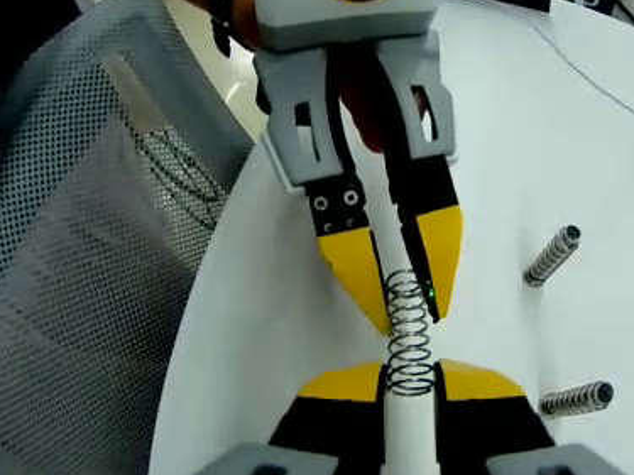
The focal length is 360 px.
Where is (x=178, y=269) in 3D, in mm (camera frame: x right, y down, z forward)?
(-117, 29, 284)

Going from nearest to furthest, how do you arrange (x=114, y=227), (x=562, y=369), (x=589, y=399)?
(x=589, y=399)
(x=562, y=369)
(x=114, y=227)

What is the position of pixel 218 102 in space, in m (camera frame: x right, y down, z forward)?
(-0.081, -0.101, 0.259)

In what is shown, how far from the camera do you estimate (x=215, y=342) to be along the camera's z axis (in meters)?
0.208

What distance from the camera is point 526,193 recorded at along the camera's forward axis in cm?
24.1

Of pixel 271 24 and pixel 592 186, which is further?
pixel 592 186

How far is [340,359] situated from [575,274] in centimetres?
17.1

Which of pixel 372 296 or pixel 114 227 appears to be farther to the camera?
pixel 114 227

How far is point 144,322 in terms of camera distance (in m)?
0.237

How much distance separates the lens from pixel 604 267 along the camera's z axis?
7.87 inches

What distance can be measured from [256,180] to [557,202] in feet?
0.781

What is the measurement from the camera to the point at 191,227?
301 mm

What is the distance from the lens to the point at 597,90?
30.6cm

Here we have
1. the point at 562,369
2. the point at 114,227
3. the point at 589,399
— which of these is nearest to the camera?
the point at 589,399

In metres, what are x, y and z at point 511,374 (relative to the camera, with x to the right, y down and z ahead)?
(0.109, 0.086, 0.178)

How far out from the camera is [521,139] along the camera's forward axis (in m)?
0.271

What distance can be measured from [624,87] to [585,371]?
1.318ft

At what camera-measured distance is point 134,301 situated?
0.754ft

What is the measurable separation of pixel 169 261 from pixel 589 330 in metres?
0.314

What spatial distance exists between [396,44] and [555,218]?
18.6 centimetres

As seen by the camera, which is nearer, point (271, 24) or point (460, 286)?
point (271, 24)

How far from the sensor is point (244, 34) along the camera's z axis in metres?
0.183

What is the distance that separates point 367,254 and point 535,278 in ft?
0.447
